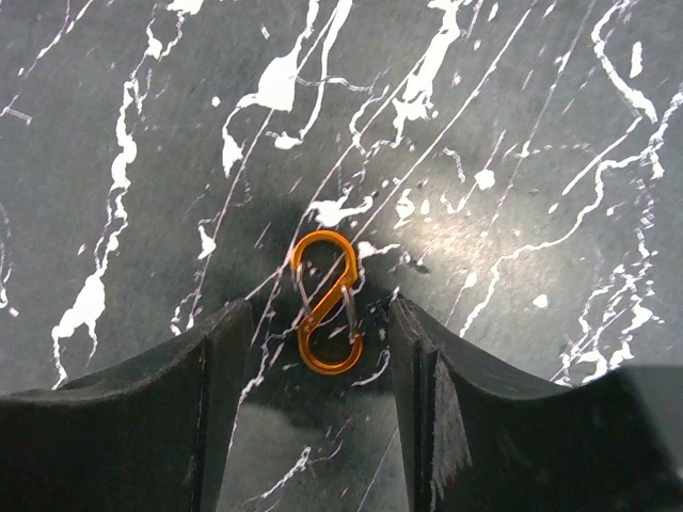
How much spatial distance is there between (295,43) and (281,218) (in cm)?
6.1

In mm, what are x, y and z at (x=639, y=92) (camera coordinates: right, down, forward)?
(103, -58, 144)

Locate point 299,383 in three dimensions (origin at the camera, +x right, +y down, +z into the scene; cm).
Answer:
(-1.6, 4.6, 15.7)

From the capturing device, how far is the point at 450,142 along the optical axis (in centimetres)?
14.7

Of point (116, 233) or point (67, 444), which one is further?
point (116, 233)

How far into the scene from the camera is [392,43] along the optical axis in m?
0.145

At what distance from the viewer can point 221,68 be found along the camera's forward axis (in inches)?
5.78

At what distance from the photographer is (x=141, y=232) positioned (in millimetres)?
153

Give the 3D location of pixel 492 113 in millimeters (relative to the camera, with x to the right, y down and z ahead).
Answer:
(52, -51, 146)

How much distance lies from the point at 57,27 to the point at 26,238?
7.7 cm

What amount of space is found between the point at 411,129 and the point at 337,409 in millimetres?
106

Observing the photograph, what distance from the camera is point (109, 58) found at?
147mm

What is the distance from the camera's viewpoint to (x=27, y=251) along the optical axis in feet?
0.508

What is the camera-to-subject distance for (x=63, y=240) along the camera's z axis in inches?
6.07

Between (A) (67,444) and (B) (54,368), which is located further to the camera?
(B) (54,368)

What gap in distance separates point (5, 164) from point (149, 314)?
7.5 cm

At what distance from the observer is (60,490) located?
5.0 cm

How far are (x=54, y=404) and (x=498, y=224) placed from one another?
139 millimetres

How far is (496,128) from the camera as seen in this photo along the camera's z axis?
0.480 feet

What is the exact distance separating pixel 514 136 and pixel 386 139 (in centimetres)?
4.5
